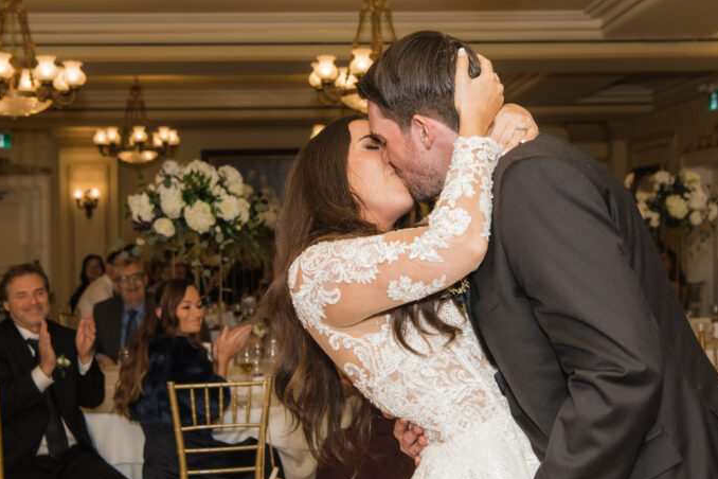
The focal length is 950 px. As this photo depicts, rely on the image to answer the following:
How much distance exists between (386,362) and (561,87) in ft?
34.7

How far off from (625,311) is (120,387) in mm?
3425

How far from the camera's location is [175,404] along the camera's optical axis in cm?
404

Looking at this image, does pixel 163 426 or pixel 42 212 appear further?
pixel 42 212

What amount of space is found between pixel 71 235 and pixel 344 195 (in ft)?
47.2

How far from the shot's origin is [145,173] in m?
15.8

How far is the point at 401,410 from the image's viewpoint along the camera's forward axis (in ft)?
6.08

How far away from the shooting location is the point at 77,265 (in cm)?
1567

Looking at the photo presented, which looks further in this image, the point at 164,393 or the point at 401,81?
the point at 164,393

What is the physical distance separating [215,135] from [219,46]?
22.9 feet

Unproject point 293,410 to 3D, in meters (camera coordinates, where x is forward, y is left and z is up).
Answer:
(2.18, 0.15, -0.39)

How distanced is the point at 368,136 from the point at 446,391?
0.58 meters

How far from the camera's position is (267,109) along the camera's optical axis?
13.4 meters

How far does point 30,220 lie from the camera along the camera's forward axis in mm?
15515

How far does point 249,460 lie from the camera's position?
4488 millimetres

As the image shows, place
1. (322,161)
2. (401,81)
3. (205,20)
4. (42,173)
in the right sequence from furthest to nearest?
(42,173), (205,20), (322,161), (401,81)

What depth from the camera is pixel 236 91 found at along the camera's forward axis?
517 inches

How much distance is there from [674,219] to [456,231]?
21.6 feet

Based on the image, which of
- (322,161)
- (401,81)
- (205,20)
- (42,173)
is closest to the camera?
(401,81)

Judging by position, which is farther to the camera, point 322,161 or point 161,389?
point 161,389

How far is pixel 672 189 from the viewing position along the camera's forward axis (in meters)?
7.65

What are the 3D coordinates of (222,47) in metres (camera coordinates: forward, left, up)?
(8.52, 1.22, 1.73)

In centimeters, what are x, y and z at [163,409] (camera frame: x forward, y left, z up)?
(428, 88, -77)
